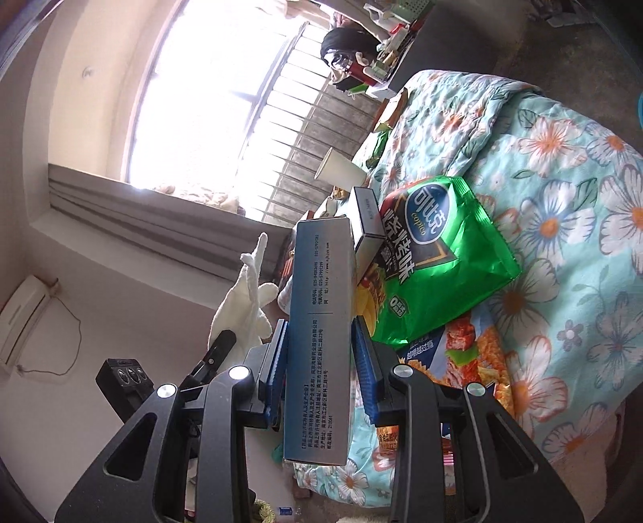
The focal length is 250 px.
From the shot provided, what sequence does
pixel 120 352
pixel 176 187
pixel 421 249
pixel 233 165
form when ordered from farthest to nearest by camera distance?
pixel 233 165
pixel 176 187
pixel 120 352
pixel 421 249

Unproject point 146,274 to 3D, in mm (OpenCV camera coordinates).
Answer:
(-1069, 56, 1269)

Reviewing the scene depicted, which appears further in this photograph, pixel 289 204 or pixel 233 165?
pixel 289 204

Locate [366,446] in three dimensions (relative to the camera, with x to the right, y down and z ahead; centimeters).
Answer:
(5.0, 19.0, 20.6)

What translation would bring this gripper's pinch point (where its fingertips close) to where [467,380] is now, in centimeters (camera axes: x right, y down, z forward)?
(9.7, 3.9, 0.0)

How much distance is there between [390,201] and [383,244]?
1.74 inches

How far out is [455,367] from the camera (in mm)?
142

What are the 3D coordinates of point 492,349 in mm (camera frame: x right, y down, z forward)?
(112, 54, 125)

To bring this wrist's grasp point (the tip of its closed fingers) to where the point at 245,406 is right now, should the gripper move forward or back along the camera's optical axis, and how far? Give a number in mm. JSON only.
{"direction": "back", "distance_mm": 57}

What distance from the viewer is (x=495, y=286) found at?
0.409 ft

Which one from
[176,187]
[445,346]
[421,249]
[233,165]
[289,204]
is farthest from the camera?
[289,204]

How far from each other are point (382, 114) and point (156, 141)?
2.758 m

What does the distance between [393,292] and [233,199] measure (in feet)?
7.052

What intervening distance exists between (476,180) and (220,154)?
8.533 feet

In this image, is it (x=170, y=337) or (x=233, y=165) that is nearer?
(x=170, y=337)

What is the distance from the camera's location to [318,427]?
3.81 inches

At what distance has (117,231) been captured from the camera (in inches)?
49.61

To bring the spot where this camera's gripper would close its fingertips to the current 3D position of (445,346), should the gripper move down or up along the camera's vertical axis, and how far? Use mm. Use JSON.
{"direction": "down", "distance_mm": 22}

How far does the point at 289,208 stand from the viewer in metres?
2.601

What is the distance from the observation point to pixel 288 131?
6.828 feet

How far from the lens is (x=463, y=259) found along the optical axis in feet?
0.479

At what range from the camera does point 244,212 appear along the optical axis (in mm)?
2321

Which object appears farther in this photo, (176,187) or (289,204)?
(289,204)

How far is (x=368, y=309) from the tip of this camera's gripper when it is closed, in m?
0.136

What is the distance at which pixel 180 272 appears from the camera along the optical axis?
1416 mm

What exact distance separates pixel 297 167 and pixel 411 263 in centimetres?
235.4

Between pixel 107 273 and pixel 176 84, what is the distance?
2.025 m
